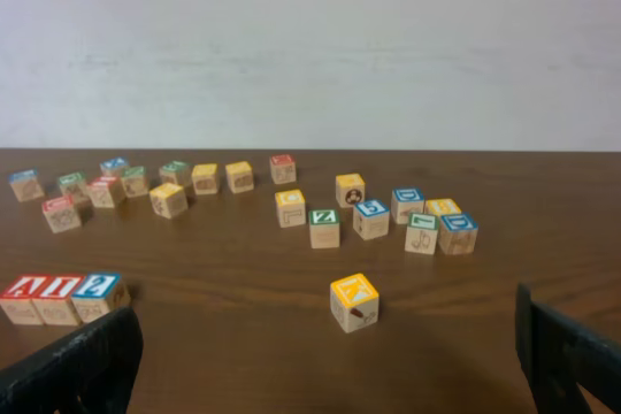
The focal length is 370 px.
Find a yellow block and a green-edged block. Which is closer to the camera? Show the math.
Yellow block: at (353, 288), depth: about 30.2 cm
Green-edged block: at (320, 216), depth: about 39.3 cm
Compare the depths: 30.2 < 39.3
Closer: yellow block
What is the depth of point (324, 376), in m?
0.269
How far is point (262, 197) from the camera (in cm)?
49.4
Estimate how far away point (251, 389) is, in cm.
26.2
